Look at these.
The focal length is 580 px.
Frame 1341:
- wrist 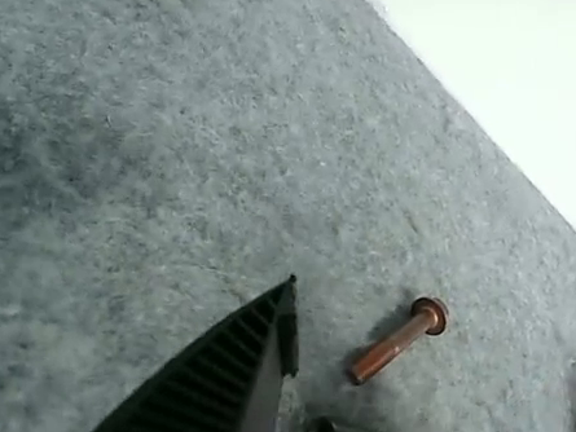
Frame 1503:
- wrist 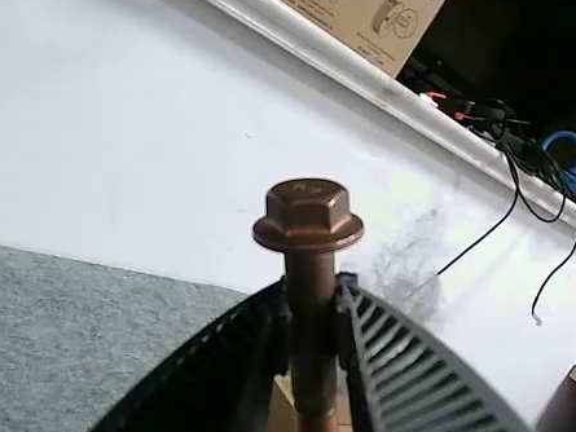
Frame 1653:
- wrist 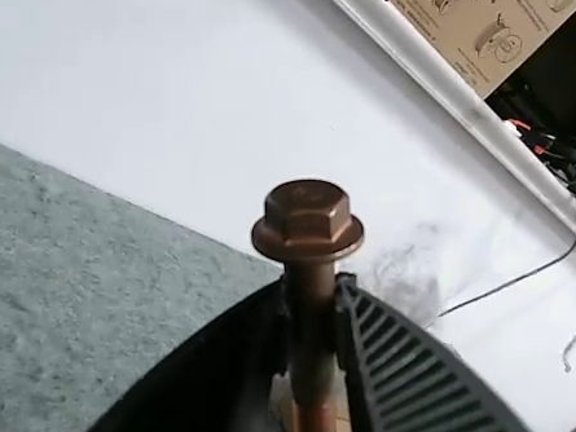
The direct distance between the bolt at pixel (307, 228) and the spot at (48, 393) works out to 22.3 centimeters.
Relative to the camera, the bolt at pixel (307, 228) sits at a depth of 13.0 centimeters.
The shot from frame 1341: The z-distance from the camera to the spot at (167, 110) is 24.7 centimeters.
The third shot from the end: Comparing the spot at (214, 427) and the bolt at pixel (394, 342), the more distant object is the bolt at pixel (394, 342).
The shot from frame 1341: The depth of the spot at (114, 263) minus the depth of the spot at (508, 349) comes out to -14.0 centimeters.
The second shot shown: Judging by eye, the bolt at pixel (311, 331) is 13.4 centimeters from the camera.
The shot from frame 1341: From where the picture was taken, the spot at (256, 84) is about 29.4 centimeters away.
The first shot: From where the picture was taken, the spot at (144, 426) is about 9.2 centimeters away.
